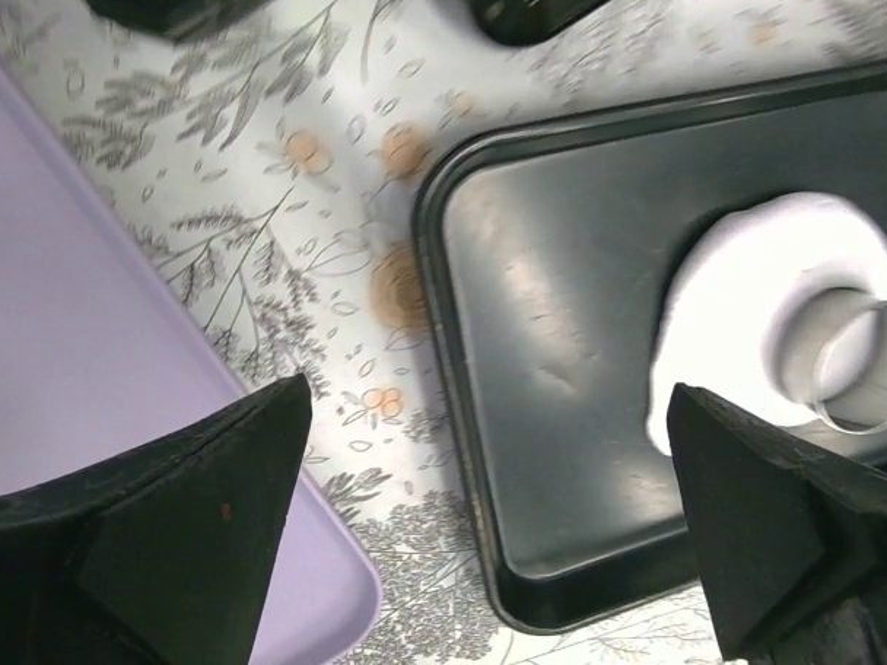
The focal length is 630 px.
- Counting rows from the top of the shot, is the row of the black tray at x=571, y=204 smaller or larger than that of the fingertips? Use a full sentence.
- The row number is smaller for the black tray at x=571, y=204.
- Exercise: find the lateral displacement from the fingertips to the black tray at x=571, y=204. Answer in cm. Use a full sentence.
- With respect to the gripper tips, the lateral displacement of the black tray at x=571, y=204 is 3.3cm right.
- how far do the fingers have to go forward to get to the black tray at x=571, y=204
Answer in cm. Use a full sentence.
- Counting only the direction the gripper points, the black tray at x=571, y=204 is ahead of the jaw tips by 13.0cm.
